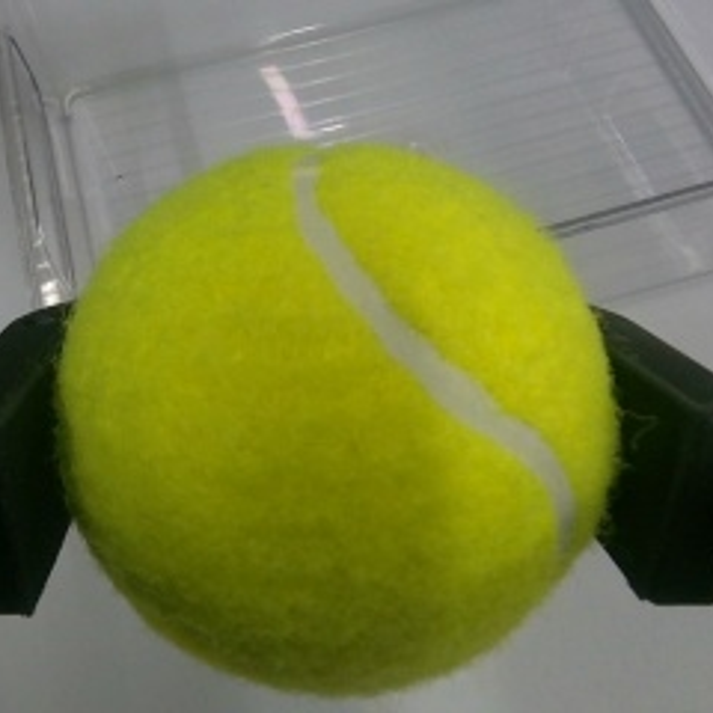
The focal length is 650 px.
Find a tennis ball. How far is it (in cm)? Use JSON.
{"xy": [340, 411], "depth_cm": 6.2}
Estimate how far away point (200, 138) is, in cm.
26.1
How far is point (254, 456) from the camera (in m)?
0.062
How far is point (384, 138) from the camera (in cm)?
25.8
